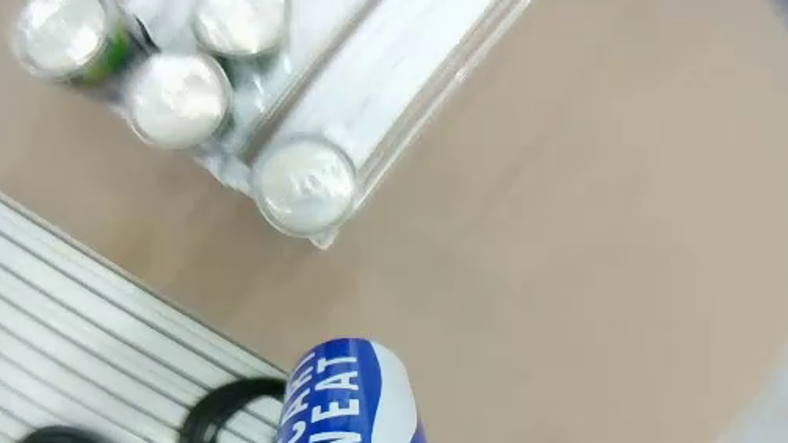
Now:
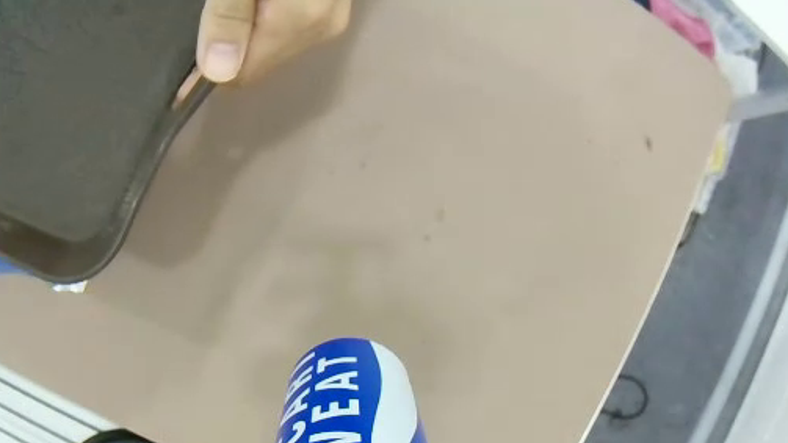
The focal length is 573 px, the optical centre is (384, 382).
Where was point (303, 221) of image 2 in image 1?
[567, 220]
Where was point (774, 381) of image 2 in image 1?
[768, 382]
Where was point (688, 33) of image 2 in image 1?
hidden
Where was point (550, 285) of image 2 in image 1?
[728, 318]
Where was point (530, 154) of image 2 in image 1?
[742, 202]
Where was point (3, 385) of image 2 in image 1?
[123, 313]
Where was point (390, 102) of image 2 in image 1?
[658, 125]
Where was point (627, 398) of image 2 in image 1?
hidden
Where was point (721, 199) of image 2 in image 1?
hidden
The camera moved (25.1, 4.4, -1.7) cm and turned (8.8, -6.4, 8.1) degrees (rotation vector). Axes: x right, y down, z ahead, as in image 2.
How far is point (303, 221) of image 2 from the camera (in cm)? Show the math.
In image 1: (567, 220)
Lens distortion: too large to triangulate
Estimated depth ~ 45.6 cm
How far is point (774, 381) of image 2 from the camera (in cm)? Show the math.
In image 1: (768, 382)
Lens distortion: too large to triangulate
Estimated depth ~ 141.0 cm
